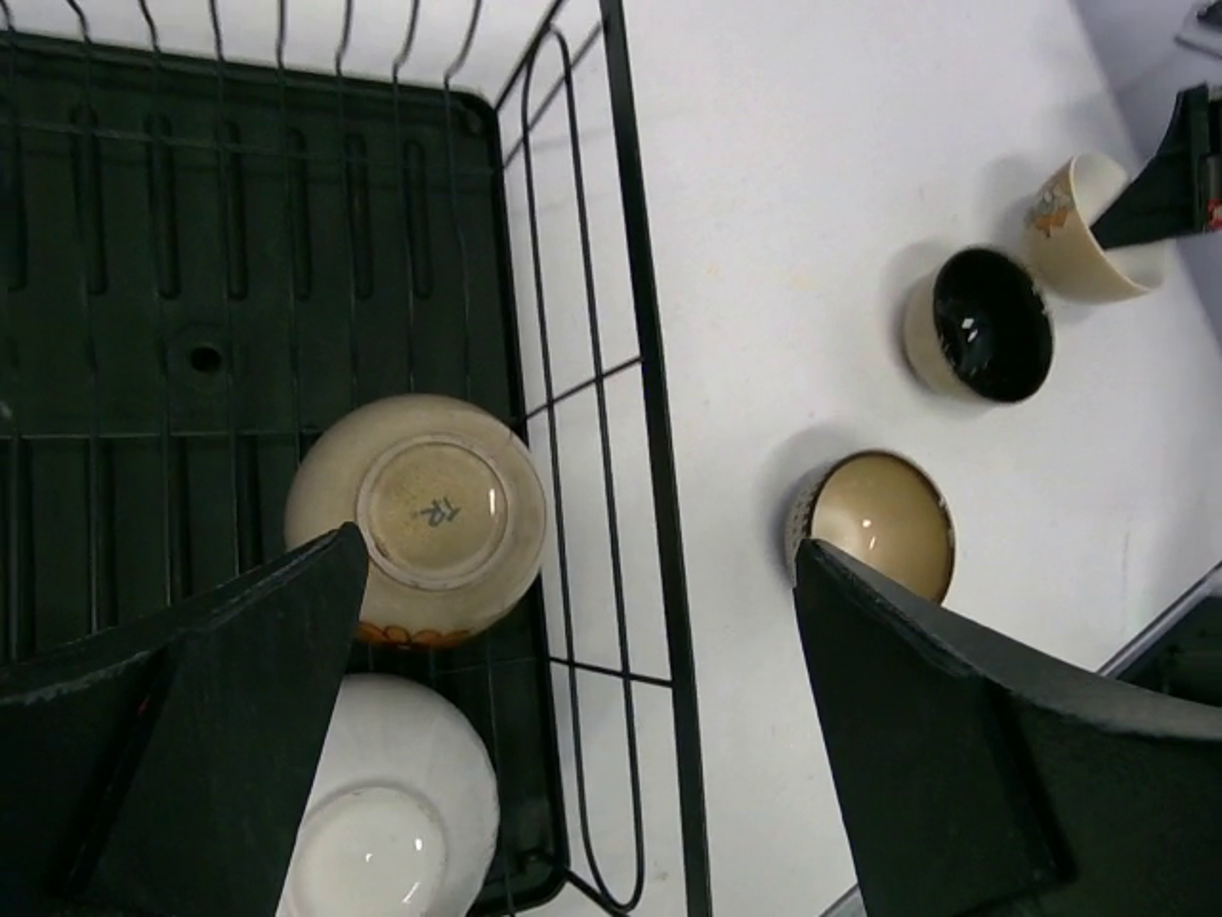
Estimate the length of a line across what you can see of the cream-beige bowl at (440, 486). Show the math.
Real span ≈ 10.2 cm
Edge pixels: (344, 419), (502, 615)
Span in pixels = sqrt((502 - 344)^2 + (615 - 419)^2) = 252 px
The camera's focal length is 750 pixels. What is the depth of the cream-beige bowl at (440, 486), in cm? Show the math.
Distance = focal length * real span / span in pixels = 750 * 10.2 / 252 = 30.4 cm
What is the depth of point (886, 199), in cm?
56.7
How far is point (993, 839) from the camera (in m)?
0.076
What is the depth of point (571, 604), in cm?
42.9
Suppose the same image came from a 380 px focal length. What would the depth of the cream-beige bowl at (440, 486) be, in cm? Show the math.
Distance = focal length * real span / span in pixels = 380 * 10.2 / 252 = 15.4 cm
